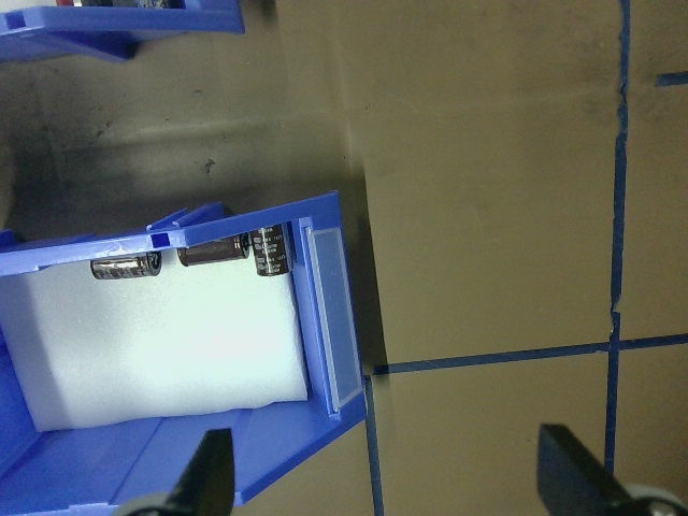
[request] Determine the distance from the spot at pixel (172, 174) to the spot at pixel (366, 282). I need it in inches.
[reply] About 7.6 inches apart.
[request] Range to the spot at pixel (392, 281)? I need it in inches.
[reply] The depth is 17.9 inches.
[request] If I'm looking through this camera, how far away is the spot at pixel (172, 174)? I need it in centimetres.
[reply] Approximately 42.9 centimetres.
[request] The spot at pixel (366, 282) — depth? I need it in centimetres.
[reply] Estimated at 45.4 centimetres.
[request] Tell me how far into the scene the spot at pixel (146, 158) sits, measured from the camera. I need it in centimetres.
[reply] Its depth is about 42.5 centimetres.
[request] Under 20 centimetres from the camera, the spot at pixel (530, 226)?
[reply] No.
